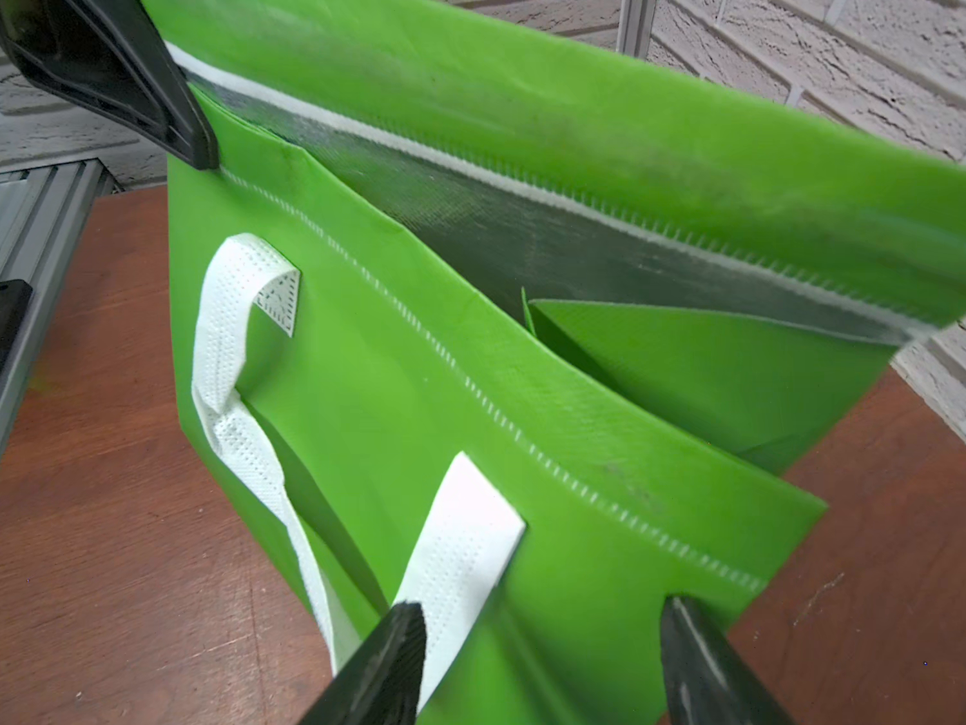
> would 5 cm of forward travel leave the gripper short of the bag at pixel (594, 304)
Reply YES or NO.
NO
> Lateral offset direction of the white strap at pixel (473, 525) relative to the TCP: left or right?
left
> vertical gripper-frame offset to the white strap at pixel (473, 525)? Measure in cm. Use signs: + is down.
-0.4
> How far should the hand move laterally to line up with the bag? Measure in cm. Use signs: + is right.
1.0
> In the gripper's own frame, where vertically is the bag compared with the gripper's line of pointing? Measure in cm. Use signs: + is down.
-6.0
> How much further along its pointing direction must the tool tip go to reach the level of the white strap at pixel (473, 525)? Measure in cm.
2.4
